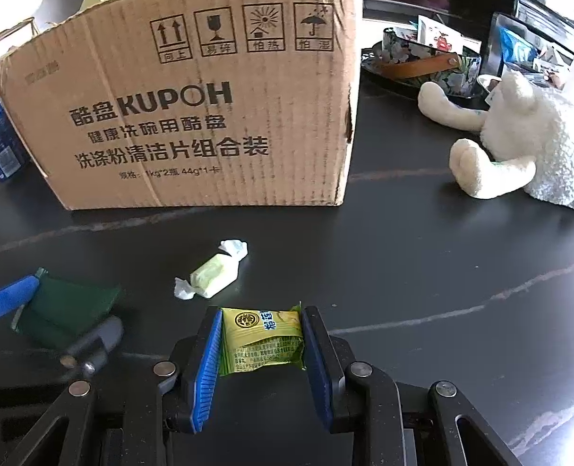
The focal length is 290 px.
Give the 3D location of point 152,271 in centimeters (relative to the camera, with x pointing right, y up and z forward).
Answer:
(-8.7, -2.5, 17.3)

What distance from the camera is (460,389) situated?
12.1 centimetres

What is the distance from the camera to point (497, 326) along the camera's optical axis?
141 mm

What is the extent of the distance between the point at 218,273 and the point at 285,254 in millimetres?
45

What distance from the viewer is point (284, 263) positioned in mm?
176

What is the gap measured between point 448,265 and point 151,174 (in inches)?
8.13

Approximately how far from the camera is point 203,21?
10.3 cm

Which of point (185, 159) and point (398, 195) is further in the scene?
point (398, 195)

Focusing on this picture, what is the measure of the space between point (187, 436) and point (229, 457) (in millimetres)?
24

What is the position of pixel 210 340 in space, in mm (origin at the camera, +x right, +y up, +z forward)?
(-26, -37, 93)

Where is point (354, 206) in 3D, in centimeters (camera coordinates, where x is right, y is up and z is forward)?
(4.9, 1.9, 20.5)

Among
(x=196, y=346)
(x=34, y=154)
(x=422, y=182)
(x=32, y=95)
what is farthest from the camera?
(x=422, y=182)

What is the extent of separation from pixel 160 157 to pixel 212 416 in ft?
0.497

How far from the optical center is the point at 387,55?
33.3 cm

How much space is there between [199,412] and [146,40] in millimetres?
156

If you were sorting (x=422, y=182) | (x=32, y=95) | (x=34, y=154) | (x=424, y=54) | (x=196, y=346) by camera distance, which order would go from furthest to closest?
(x=424, y=54)
(x=422, y=182)
(x=34, y=154)
(x=32, y=95)
(x=196, y=346)

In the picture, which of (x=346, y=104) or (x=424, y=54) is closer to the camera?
(x=346, y=104)

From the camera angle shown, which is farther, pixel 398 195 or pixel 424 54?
pixel 424 54

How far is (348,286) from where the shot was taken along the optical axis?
0.542ft

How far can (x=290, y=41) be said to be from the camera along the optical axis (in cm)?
11.2

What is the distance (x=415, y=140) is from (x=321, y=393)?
0.852ft

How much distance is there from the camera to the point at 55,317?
0.142m

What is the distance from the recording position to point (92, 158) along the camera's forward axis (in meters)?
0.162
